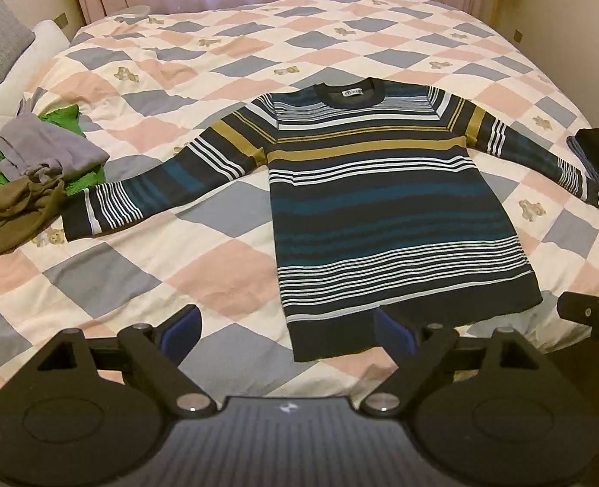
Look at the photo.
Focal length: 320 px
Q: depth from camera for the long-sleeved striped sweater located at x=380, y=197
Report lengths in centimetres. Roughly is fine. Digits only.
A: 56
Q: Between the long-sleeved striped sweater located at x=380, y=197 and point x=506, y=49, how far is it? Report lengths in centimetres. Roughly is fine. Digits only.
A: 103
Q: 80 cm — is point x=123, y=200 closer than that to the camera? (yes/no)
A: Yes.
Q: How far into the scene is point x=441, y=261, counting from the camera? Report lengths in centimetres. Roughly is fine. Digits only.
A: 50
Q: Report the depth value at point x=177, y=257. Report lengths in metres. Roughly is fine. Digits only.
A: 0.51
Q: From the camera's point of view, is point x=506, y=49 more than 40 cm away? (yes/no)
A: Yes.
